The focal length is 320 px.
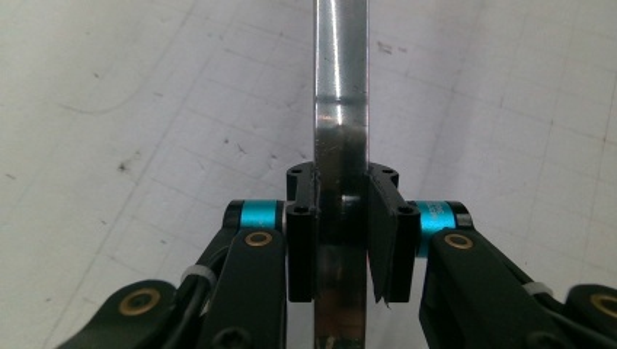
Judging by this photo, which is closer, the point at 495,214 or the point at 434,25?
the point at 495,214

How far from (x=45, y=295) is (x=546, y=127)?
24.3 cm

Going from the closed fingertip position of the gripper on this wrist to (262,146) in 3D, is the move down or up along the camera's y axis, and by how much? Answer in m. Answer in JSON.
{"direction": "up", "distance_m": 0.021}

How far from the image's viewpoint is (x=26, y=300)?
0.453ft

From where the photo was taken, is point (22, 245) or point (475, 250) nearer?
point (475, 250)

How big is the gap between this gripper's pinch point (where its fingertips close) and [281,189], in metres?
0.04

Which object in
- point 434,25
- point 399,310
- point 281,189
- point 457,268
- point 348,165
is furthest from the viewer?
point 434,25

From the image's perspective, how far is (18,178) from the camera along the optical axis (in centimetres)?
15.5

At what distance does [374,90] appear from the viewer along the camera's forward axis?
6.31 inches

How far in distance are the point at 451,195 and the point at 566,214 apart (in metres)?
0.05

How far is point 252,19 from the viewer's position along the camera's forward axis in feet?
0.58

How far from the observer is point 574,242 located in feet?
0.45

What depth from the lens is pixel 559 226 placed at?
138mm

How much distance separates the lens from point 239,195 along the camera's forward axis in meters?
0.15

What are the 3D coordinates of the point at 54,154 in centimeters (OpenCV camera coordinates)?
(-12.8, -1.0, 15.8)

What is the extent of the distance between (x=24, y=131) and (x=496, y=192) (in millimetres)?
236

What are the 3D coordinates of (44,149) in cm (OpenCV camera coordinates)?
(-13.4, -1.3, 15.9)

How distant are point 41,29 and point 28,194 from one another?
0.324ft

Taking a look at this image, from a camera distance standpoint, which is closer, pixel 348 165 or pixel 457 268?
pixel 457 268

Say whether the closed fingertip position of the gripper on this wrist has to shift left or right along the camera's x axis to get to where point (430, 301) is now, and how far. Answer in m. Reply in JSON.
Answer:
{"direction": "right", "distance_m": 0.018}

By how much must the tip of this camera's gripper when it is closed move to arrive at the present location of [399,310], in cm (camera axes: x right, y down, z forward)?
(2.7, 4.7, 1.3)

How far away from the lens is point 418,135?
152mm

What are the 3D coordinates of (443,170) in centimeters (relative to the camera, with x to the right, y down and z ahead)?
(6.3, -0.2, 14.7)

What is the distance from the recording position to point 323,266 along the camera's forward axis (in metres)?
0.09

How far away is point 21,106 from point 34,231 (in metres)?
0.07

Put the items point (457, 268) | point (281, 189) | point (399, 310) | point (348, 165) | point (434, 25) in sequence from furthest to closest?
point (434, 25), point (281, 189), point (399, 310), point (348, 165), point (457, 268)

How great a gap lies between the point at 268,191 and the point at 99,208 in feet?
0.27
